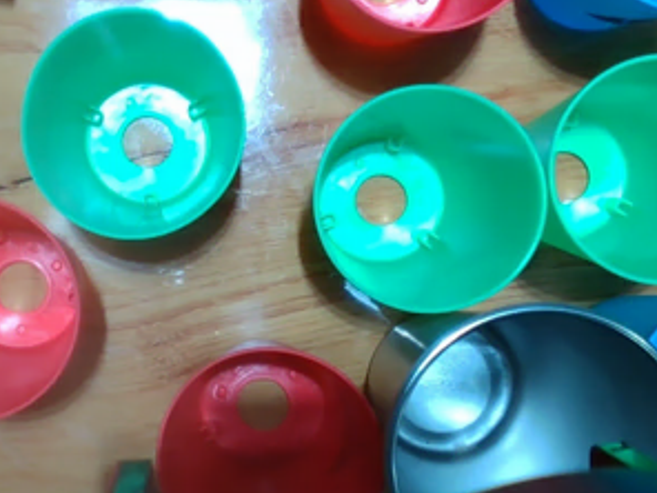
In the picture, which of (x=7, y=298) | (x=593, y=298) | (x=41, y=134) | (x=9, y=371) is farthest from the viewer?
(x=593, y=298)

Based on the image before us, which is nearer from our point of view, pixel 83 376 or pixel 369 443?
pixel 369 443

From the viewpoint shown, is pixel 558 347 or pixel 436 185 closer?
pixel 558 347

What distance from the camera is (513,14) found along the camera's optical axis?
43.6 centimetres

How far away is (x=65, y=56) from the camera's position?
339mm

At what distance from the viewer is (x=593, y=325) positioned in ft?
1.07

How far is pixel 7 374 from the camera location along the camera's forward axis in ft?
1.25

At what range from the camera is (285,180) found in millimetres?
427

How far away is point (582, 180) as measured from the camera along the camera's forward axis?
444 millimetres

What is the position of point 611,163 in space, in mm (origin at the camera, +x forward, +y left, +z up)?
(440, -117, 35)

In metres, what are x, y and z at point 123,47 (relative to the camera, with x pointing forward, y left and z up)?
(0.363, 0.075, 0.073)

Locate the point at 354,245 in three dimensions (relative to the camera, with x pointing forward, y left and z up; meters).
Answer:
(0.428, -0.011, 0.000)

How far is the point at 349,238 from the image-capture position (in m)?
0.43

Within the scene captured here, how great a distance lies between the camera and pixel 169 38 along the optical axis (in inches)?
13.79

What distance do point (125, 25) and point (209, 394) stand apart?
0.16 metres

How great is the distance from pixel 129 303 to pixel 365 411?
0.12 metres

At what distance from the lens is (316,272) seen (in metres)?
0.43

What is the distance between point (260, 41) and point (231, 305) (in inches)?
4.44

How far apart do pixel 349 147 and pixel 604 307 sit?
12.6cm

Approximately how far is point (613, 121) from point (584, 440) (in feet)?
0.42

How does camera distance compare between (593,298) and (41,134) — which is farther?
(593,298)

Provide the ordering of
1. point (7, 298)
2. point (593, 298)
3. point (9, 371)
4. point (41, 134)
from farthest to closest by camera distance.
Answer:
point (593, 298), point (7, 298), point (9, 371), point (41, 134)

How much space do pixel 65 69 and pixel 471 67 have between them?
176mm
